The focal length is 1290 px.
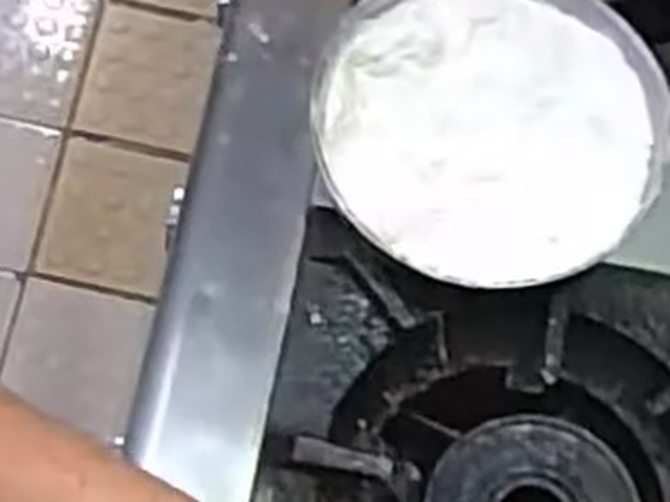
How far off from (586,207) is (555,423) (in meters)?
0.128

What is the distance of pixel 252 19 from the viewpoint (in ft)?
2.675

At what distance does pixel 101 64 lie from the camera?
1.687 meters

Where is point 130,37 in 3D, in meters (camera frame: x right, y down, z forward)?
(-0.270, -0.282, 1.699)

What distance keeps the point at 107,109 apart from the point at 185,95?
0.334 ft

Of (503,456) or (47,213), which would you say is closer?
(503,456)

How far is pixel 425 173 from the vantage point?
77.8 centimetres

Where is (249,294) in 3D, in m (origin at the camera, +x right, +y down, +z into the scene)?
(-0.050, 0.025, 0.755)

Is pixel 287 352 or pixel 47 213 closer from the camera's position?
pixel 287 352

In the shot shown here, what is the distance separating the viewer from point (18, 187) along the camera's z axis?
161.1cm

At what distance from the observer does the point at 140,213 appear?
1.594 metres

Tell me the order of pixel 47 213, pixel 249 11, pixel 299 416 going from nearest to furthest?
pixel 299 416, pixel 249 11, pixel 47 213

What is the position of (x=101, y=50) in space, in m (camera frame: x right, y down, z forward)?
(-0.308, -0.264, 1.691)

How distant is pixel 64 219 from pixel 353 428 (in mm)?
916

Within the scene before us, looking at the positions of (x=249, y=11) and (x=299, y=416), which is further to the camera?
(x=249, y=11)

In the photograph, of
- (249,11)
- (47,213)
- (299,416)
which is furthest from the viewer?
(47,213)

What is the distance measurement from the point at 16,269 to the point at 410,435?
2.703 feet

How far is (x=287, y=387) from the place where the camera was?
0.745m

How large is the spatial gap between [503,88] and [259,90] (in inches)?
5.89

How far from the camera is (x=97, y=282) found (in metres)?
1.571

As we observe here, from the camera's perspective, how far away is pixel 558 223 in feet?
2.536

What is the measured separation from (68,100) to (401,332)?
3.315 feet

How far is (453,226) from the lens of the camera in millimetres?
768
